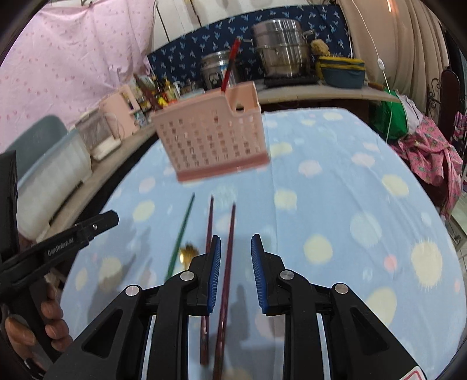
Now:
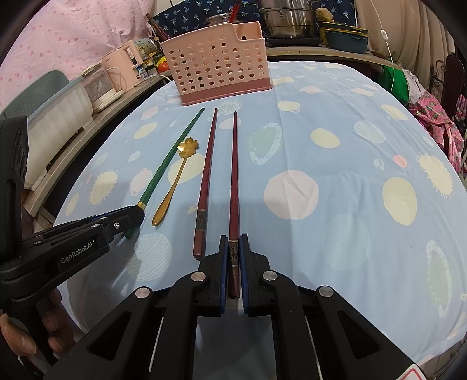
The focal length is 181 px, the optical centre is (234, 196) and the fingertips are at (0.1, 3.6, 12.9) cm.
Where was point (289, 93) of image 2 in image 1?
[286, 176]
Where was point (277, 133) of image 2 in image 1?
[272, 244]
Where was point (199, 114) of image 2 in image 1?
[196, 202]
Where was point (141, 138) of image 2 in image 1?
[141, 222]
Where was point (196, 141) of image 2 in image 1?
[194, 249]
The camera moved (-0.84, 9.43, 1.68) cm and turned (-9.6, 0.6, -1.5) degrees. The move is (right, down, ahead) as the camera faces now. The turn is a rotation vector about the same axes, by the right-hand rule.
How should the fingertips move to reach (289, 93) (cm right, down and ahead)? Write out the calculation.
Same point in image 1: (286, 176)
Lens distortion: too large to triangulate
Estimated depth ≈ 26.0 cm
Right of the camera ≈ 9.2 cm
Down from the camera ≈ -17.3 cm
From the fingertips = (right, down, depth) − fingertips = (9.2, -17.3, 26.0) − (0.1, 3.6, 12.9) = (9.1, -20.9, 13.1) cm
Would closing now pinch that exact spot? no
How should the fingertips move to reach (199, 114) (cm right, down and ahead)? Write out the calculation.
Same point in image 1: (196, 202)
Lens distortion: too large to triangulate
Estimated depth ≈ 27.1 cm
Right of the camera ≈ -5.7 cm
Down from the camera ≈ -13.4 cm
From the fingertips = (right, down, depth) − fingertips = (-5.7, -13.4, 27.1) − (0.1, 3.6, 12.9) = (-5.8, -17.0, 14.2) cm
Would closing now pinch that exact spot? no
